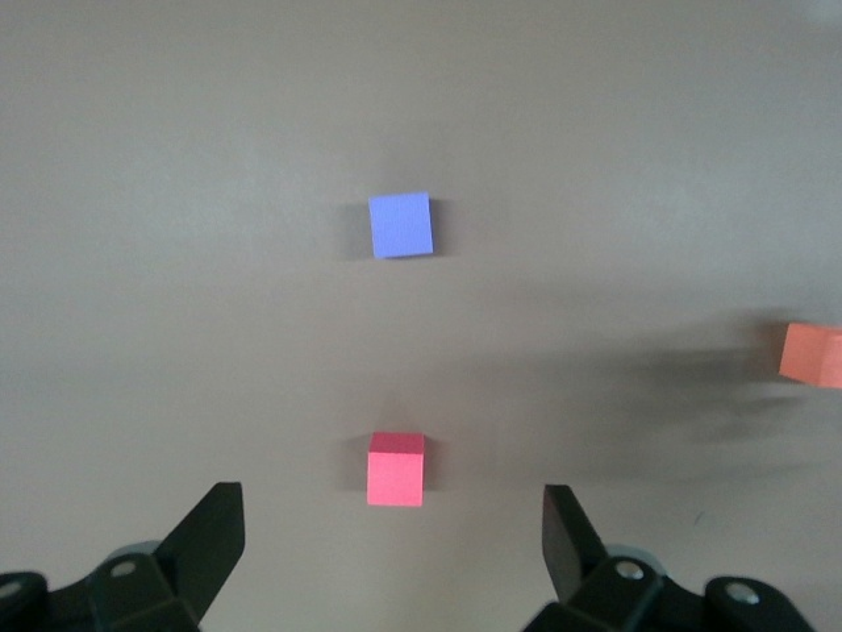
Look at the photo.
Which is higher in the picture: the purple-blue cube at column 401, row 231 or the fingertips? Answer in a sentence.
The purple-blue cube at column 401, row 231 is higher in the picture.

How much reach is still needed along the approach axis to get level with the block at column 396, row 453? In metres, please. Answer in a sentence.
Projected onto the approach axis, the distance from the fingertips to the block at column 396, row 453 comes to 0.381 metres.

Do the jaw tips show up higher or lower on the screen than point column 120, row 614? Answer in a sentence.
In the photo, the jaw tips appear higher than point column 120, row 614.

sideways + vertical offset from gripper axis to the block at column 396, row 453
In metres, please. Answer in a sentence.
To center the block at column 396, row 453 on the tool axis, the gripper moves 0.021 metres to the left and 0.115 metres down.

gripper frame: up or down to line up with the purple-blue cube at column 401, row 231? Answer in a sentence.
To aim directly at the purple-blue cube at column 401, row 231, the end effector must shift, in its own frame, up.

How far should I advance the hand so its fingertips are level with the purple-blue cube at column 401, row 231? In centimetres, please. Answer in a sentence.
Along the gripper's pointing direction, the purple-blue cube at column 401, row 231 lies ahead of the fingertips by 36.2 centimetres.

